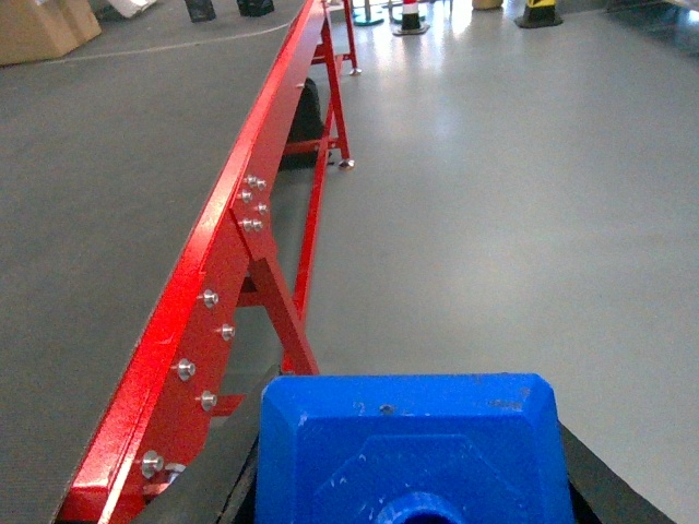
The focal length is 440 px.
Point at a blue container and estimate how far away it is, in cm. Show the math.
Pixel: (445, 448)
Edges: (260, 449), (561, 449)
Apparent size = 561 - 260 = 301 px
Real size ≈ 4.6 cm
Distance from the camera = focal length * real size / apparent size = 440 * 4.6 / 301 = 6.7 cm
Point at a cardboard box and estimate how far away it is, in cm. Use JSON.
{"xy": [39, 30], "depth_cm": 127.5}
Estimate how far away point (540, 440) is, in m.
0.06
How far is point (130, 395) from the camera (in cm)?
35.7
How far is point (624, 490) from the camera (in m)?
0.07
